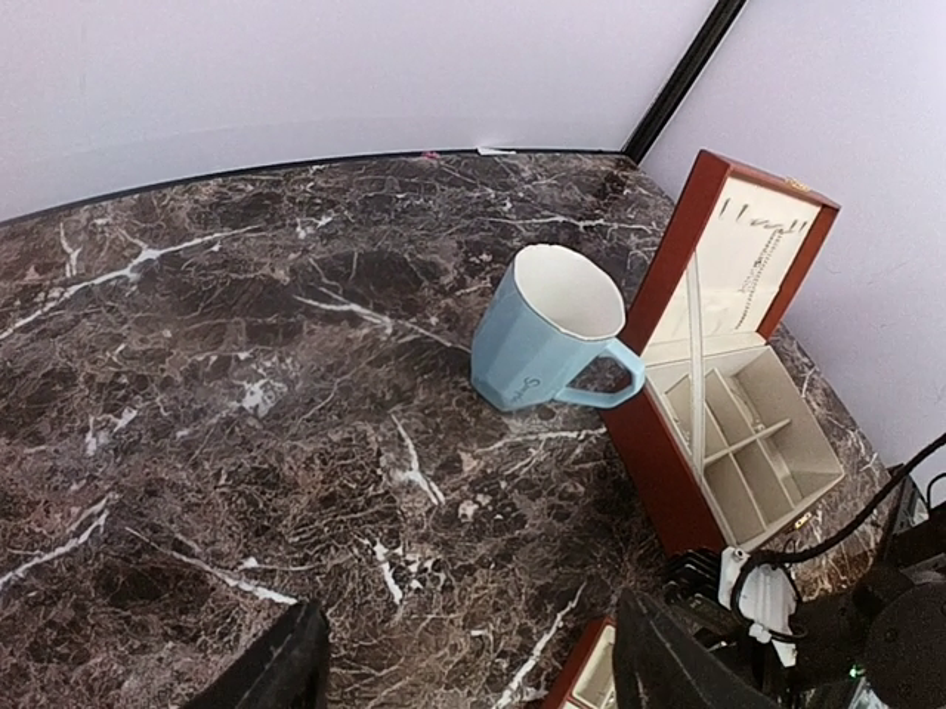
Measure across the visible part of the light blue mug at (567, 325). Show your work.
True size ~ 9.9 cm
Edge pixels: (477, 329), (623, 323)
Apparent size = sqrt((623 - 477)**2 + (329 - 323)**2) = 146 px
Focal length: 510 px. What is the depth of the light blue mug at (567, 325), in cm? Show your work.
Distance = focal length * true size / apparent size = 510 * 9.9 / 146 = 34.6 cm
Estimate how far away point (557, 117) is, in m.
0.686
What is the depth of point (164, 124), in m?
0.376
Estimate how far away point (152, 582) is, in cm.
22.8
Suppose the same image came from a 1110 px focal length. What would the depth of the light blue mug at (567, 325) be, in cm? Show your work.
Distance = focal length * true size / apparent size = 1110 * 9.9 / 146 = 75.3 cm
